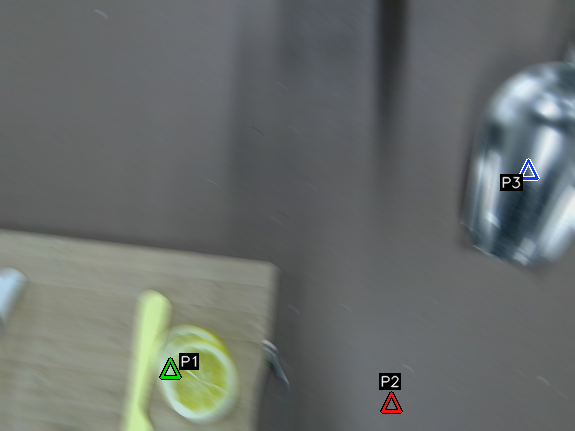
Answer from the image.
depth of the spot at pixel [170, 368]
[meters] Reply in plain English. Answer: The camera is 0.356 meters from the spot at pixel [170, 368].
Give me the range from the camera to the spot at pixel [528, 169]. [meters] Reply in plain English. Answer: 0.349 meters or so.
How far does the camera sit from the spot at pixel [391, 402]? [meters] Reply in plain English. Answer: I'd estimate 0.373 meters.
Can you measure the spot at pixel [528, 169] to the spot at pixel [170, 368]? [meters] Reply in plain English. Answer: The distance is about 0.311 meters.
